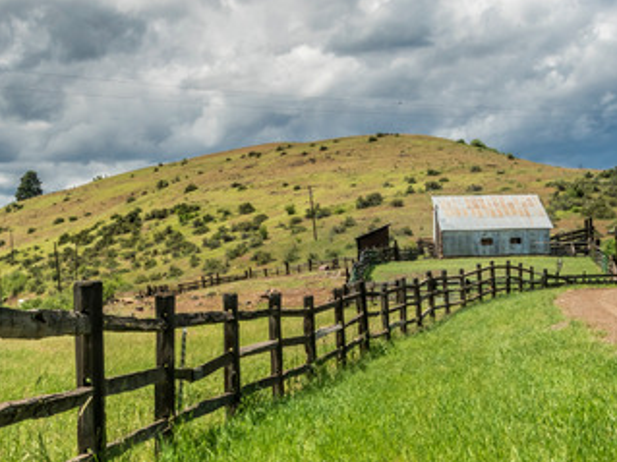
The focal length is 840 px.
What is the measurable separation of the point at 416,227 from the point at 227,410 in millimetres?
71016

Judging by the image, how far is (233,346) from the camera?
368 inches

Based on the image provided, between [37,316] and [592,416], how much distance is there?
16.4ft

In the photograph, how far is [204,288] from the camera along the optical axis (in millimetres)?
61622

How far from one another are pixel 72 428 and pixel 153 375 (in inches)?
104

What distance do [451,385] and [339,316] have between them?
4780 mm

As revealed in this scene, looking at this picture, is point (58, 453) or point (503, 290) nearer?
point (58, 453)

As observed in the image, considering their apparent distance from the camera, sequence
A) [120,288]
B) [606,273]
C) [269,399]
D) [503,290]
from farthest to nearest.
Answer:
[120,288]
[606,273]
[503,290]
[269,399]

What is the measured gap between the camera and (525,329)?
61.3 ft

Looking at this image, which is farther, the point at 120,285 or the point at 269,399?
the point at 120,285

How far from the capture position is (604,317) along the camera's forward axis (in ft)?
69.5

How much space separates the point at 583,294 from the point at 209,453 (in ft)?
89.5

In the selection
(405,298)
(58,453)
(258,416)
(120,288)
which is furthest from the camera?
(120,288)

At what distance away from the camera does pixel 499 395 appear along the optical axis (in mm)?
9206

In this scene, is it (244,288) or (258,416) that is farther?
(244,288)

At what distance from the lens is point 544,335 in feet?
54.7

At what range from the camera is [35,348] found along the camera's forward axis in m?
29.6

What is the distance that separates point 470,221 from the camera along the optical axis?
68445 mm

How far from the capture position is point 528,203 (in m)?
71.5

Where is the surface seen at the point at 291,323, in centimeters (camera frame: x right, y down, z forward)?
(-74, 367, 3320)

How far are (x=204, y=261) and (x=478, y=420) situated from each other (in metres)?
67.9

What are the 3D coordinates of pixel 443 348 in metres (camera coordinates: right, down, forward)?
(2.43, 2.20, 16.00)

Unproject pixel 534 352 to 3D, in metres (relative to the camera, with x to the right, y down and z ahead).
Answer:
(3.46, 1.93, 13.80)
